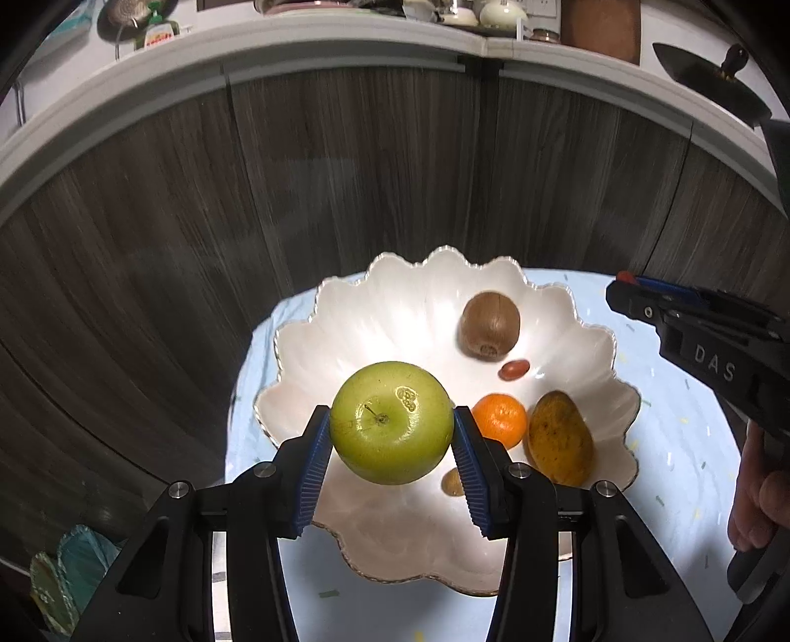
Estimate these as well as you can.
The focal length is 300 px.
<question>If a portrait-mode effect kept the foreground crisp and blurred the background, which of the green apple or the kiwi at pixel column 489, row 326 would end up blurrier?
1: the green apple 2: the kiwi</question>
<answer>2</answer>
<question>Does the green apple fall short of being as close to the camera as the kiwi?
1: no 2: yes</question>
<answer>1</answer>
